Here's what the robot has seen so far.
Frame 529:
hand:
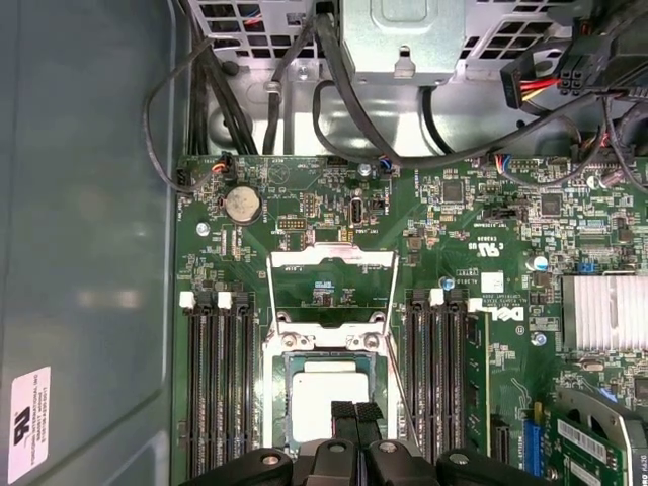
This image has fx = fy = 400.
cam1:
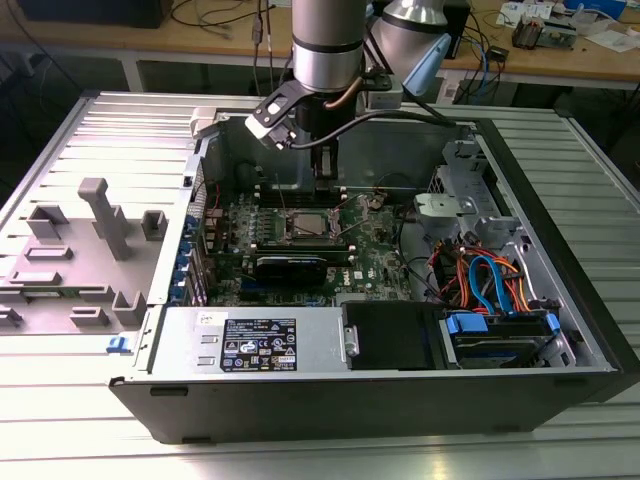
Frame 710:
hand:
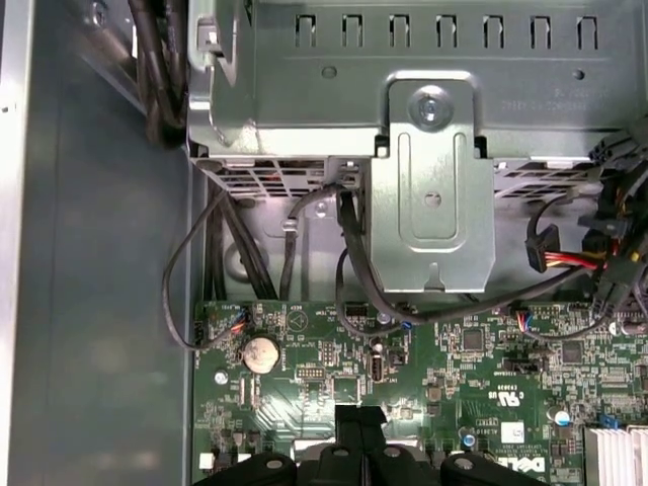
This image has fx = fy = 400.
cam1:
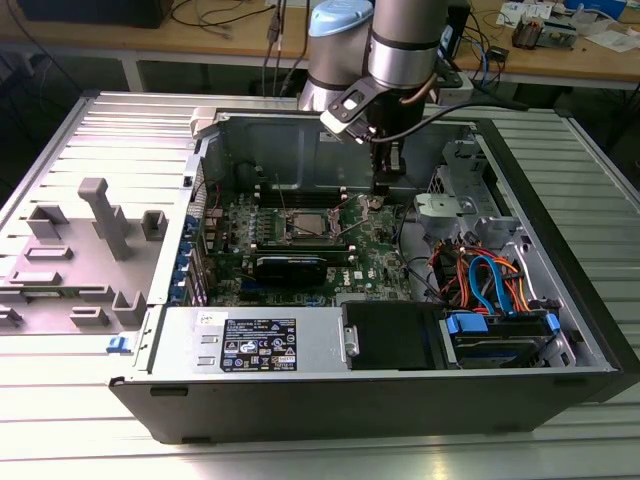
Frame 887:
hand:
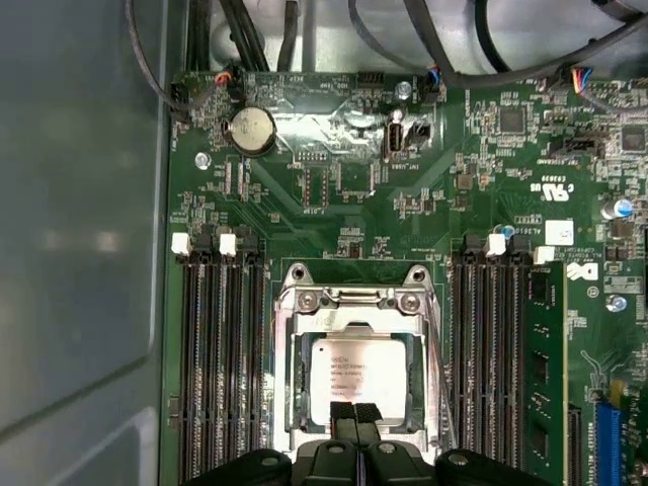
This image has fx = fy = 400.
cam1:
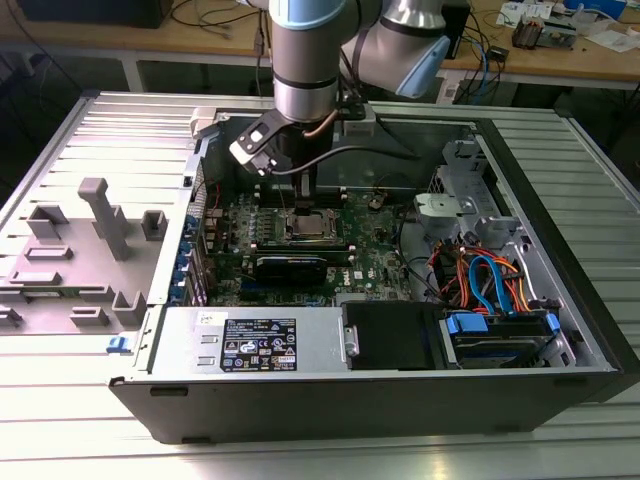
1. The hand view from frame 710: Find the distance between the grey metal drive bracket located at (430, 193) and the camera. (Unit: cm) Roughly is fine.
Estimated at 16 centimetres.
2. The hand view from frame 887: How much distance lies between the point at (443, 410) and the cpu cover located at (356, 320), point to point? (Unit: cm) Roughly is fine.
My estimate is 6 centimetres.
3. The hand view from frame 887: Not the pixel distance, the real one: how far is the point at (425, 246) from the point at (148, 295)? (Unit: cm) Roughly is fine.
Approximately 13 centimetres.
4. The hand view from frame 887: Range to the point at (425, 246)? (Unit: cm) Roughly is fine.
Roughly 19 centimetres.
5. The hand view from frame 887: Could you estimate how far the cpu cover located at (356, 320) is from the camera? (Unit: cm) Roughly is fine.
Close to 18 centimetres.
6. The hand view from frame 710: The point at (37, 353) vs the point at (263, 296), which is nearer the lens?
Pretty sure it's the point at (37, 353).
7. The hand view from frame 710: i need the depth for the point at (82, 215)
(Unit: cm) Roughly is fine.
Approximately 13 centimetres.
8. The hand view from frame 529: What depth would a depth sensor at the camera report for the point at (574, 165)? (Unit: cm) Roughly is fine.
It's roughly 23 centimetres from the lens.
